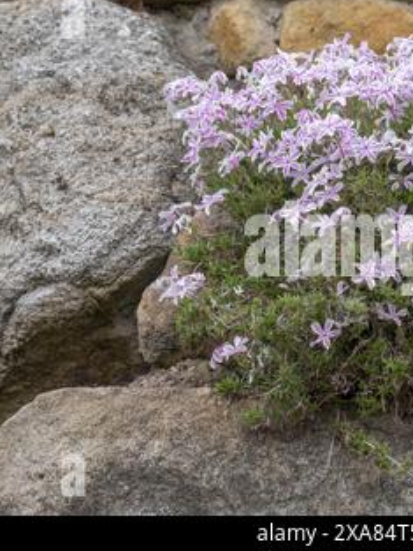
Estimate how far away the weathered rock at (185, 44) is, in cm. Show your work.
Opposite edges: (189, 6), (201, 76)
Real span ≈ 27.8 cm
Apparent span = √((201 − 189)² + (76 − 6)²) = 71 px
Focal length ≈ 1210 px
Distance = focal length × real span / apparent span = 1210 × 27.8 / 71 = 473.8 cm
